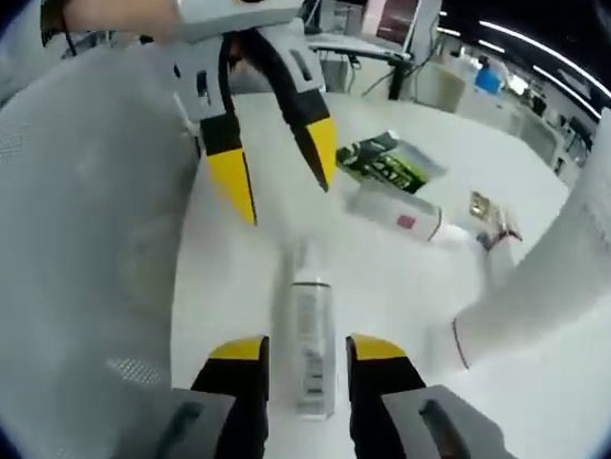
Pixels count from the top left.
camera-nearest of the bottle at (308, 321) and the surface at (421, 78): the bottle at (308, 321)
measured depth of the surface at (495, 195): 11.4 in
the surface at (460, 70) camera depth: 80.2 in
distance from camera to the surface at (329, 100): 17.5 in
